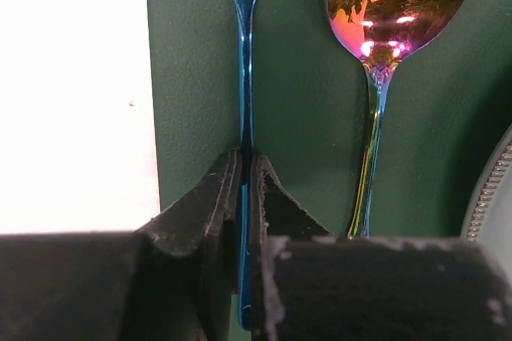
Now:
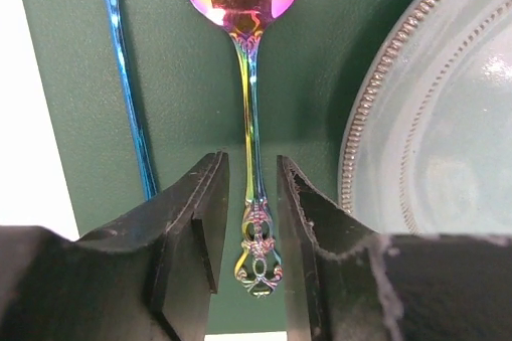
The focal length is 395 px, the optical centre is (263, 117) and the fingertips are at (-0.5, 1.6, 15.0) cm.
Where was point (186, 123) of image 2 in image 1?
[297, 150]
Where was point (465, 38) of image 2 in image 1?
out of view
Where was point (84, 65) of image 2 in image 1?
[202, 83]
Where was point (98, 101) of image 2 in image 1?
[209, 118]
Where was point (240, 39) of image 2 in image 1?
[374, 70]
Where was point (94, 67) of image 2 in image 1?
[210, 84]
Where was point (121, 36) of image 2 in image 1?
[248, 56]
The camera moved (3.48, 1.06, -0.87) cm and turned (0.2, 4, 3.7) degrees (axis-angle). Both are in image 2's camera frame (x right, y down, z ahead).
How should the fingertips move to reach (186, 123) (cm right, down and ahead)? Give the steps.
Match in image 1: (297, 150)
Lens distortion: small
Corrected for the turn = (297, 150) rotated by (-0.2, -4, -3.7) degrees = (271, 150)
Disparity in x = 271 − 186 = 85 px
Pixels from centre = 271 − 263 = 8 px
Depth = (focal length × move right − pixels from centre × move ahead) / disparity = (395 × 3.48 − 8 × (-0.87)) / 85 = (1374.6 − (-6.96)) / 85 = 1381.56 / 85 = 16.3 cm
Right of the camera = (x − centre x) × depth / focal length = (186 − 263) × 16.3 / 395 = -3.2 cm
Down from the camera = (y − centre y) × depth / focal length = (123 − 117) × 16.3 / 395 = 0.2 cm
From the fingertips = (right, down, depth) − fingertips = (-3.2, 0.2, 16.3) − (-0.5, 1.6, 15.0) = (-2.7, -1.4, 1.3) cm
If I closed now, would that point be between the fingertips? no
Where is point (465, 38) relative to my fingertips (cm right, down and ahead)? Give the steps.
Match in image 1: out of view, so can't triangulate
Estimated depth ≈ 13.9 cm
Right of the camera = (x − centre x) × depth / focal length = (465 − 263) × 13.9 / 395 = 7.1 cm
Down from the camera = (y − centre y) × depth / focal length = (38 − 117) × 13.9 / 395 = -2.8 cm
From the fingertips = (right, down, depth) − fingertips = (7.1, -2.8, 13.9) − (-0.5, 1.6, 15.0) = (7.6, -4.4, -1.1) cm
If I closed now, would that point be between the fingertips? no
